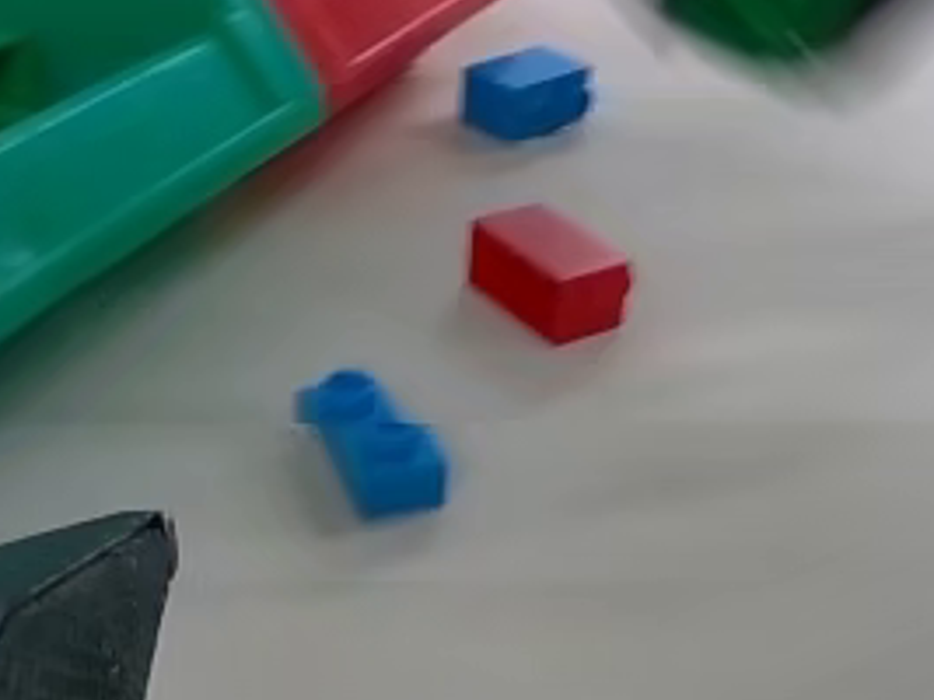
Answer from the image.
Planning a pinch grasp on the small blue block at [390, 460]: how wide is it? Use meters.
0.015 m
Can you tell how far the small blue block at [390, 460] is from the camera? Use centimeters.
23.5 cm
